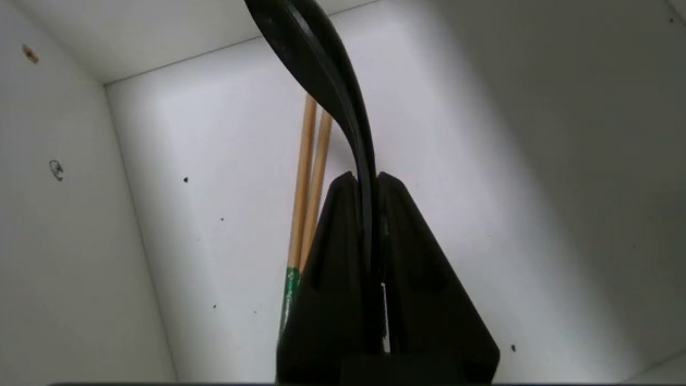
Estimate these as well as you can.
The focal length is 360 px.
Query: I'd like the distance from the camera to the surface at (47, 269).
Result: 13.0 centimeters
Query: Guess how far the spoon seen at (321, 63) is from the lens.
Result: 11.5 centimeters
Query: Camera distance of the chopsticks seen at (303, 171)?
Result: 21.9 centimeters
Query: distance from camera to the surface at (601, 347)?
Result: 19.6 centimeters
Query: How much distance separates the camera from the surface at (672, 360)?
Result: 19.3 centimeters
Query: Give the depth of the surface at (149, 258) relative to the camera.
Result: 20.9 centimeters
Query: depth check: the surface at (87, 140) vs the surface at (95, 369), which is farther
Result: the surface at (87, 140)
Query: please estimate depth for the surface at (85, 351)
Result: 13.5 centimeters
